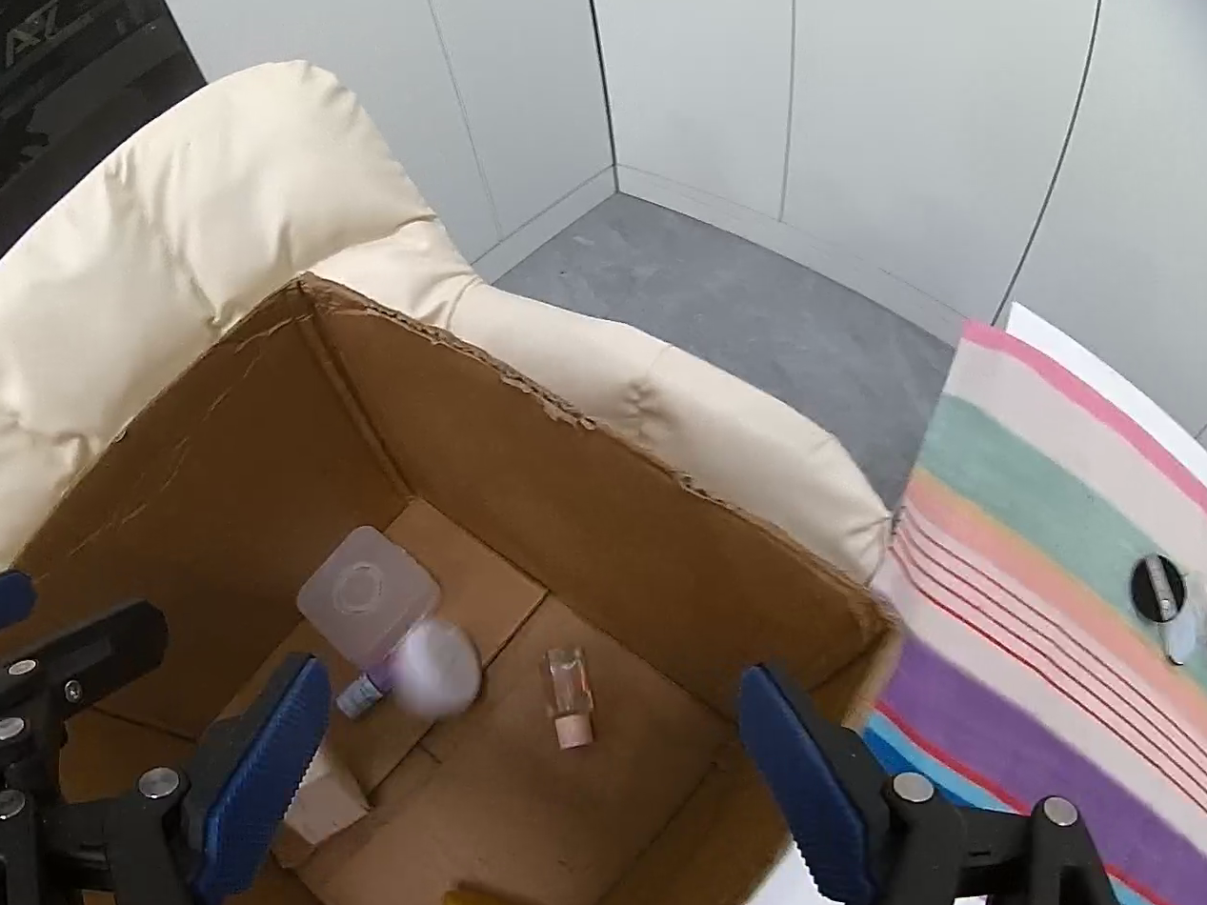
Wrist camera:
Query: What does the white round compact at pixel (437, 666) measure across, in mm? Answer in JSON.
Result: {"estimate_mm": 57}
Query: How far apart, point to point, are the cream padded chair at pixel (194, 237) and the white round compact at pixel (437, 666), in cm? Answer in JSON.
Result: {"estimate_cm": 33.8}
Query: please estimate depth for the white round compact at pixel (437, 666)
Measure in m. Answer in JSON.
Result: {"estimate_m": 0.337}
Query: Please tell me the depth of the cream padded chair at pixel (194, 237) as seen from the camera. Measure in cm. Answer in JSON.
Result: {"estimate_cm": 33.5}
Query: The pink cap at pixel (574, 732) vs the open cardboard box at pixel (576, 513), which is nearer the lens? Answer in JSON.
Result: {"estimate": "open cardboard box"}
